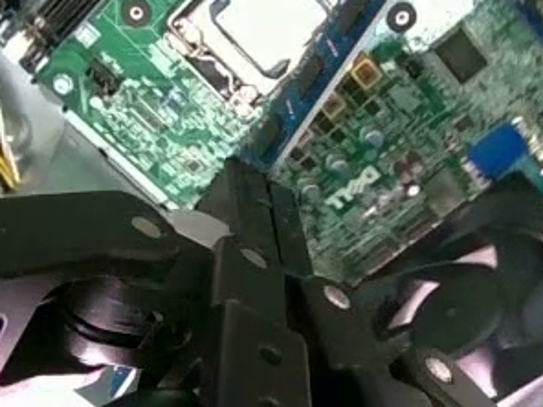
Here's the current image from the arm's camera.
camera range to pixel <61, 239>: 9.9 cm
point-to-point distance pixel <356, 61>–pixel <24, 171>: 15.1 cm
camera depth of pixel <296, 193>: 33.4 cm
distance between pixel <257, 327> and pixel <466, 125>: 25.0 cm
